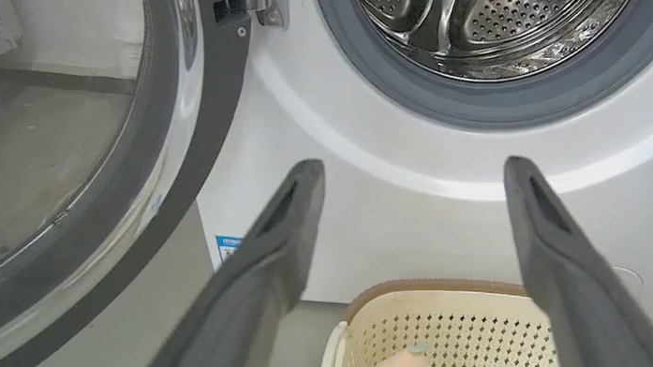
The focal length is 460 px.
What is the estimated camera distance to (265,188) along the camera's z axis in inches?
20.72

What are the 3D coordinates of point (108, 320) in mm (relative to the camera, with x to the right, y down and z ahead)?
(-286, 182, 690)

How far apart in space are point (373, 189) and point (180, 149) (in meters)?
0.25

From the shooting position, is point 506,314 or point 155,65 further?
point 506,314

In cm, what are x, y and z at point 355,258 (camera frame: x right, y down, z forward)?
(3.5, 9.3, 57.4)

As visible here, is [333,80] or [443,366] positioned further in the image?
[443,366]

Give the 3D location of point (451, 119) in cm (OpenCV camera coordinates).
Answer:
(12.4, -6.4, 45.2)

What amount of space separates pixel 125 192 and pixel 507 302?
1.287 feet

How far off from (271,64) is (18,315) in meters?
0.28

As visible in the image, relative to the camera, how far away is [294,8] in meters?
0.41

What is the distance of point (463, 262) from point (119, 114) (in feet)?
1.29

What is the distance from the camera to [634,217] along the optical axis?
456 mm

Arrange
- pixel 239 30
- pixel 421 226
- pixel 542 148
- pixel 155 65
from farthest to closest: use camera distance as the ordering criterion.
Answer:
pixel 421 226, pixel 542 148, pixel 239 30, pixel 155 65

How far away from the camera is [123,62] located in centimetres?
32.0

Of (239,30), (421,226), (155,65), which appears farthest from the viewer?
(421,226)

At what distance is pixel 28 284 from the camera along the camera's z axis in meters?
0.30

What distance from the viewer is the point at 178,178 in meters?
0.38

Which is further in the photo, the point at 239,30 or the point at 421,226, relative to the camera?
the point at 421,226

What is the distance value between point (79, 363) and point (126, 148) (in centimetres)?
43.0

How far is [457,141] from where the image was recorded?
46.4cm

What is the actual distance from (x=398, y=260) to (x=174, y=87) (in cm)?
35.4

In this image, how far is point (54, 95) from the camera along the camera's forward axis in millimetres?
308

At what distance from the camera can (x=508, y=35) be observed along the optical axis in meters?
0.71
